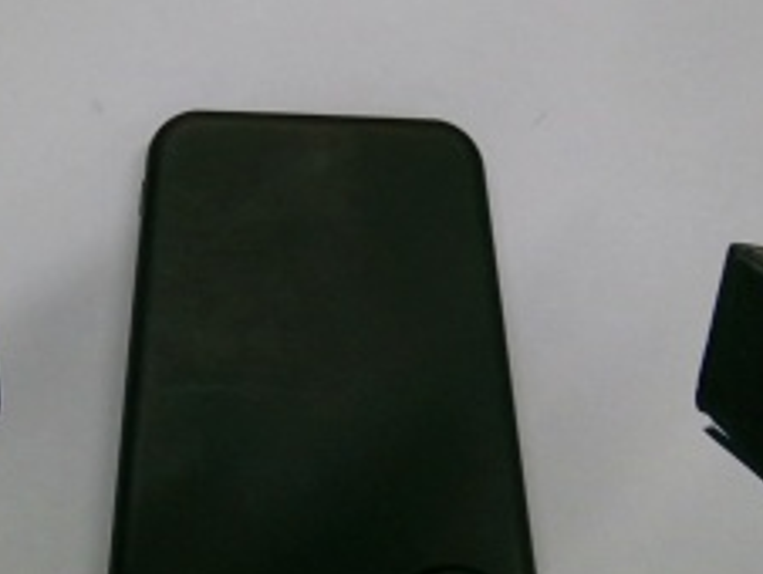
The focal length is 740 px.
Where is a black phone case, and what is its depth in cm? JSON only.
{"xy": [322, 481], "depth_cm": 13.8}
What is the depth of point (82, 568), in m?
0.138
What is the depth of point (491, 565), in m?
0.134
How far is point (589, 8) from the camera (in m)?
0.207
